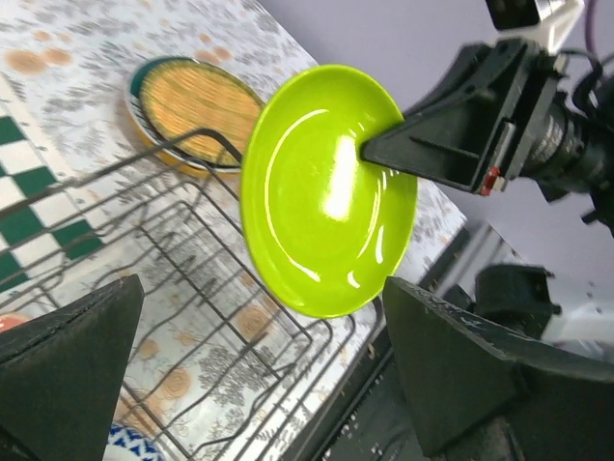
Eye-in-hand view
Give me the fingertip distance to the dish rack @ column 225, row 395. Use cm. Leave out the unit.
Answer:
27.8
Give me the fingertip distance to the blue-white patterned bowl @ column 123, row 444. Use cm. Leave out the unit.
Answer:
20.0
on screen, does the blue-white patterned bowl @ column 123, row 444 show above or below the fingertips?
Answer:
below
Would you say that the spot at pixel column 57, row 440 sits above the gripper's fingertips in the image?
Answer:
no
